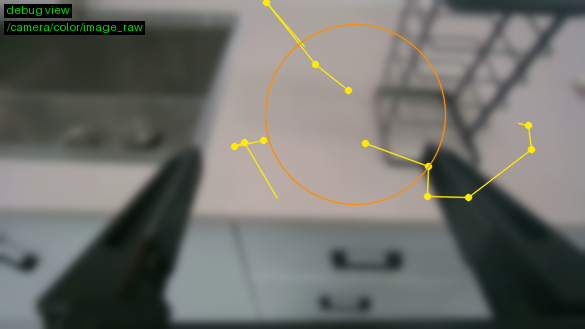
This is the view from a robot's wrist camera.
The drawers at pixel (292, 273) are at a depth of 51 cm.
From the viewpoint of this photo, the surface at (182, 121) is 72 cm away.
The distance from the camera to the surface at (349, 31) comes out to 67 cm.
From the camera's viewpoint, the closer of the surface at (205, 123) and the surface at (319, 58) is the surface at (205, 123).
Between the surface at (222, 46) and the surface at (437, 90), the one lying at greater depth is the surface at (222, 46).
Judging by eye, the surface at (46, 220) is 37 cm from the camera.
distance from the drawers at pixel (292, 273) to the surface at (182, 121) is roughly 45 cm
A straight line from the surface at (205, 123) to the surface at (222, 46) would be 31 cm long.
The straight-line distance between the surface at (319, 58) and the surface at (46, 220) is 51 cm.
